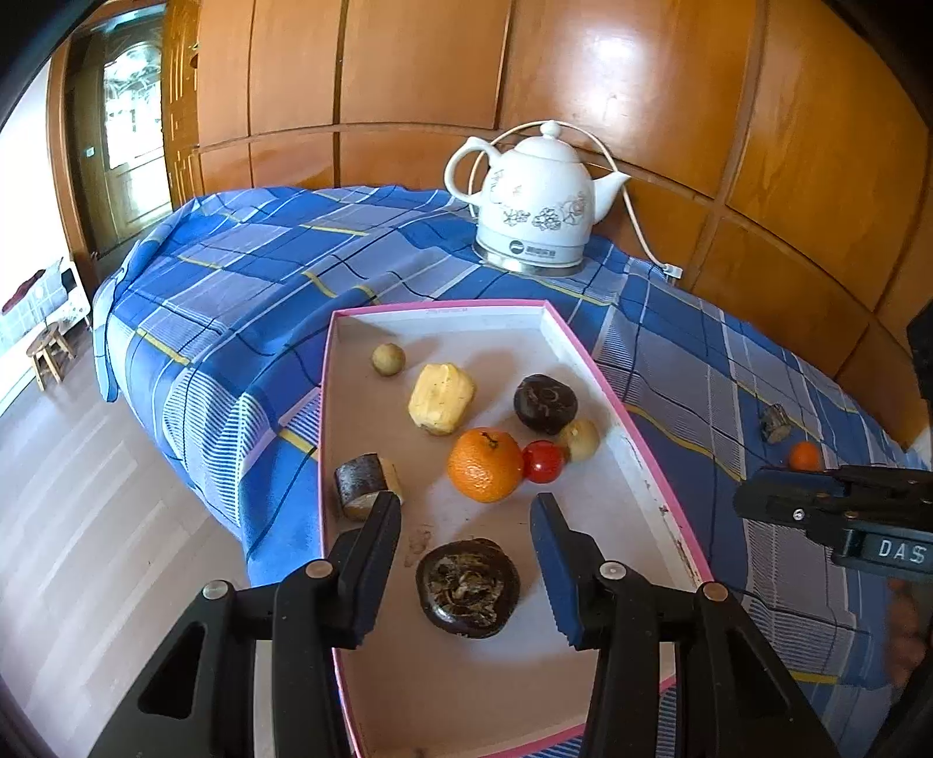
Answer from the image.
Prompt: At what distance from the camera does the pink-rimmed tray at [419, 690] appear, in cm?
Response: 12.5

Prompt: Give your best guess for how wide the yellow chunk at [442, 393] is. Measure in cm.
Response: 3.6

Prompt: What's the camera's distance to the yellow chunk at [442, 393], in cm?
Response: 22.0

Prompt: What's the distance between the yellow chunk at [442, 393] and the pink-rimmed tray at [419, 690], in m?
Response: 0.168

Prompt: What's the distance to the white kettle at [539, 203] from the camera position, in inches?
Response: 13.9

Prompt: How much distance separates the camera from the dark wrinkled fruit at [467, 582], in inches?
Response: 5.6

